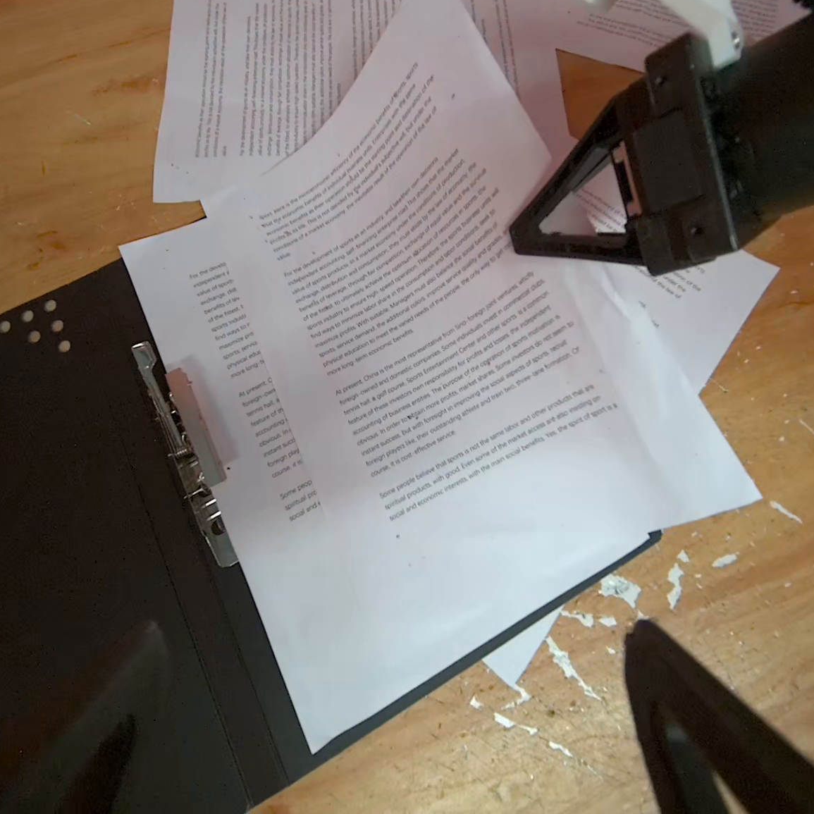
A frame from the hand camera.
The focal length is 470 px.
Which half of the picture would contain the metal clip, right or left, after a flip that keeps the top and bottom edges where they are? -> Right
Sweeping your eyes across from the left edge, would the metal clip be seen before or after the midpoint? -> Before
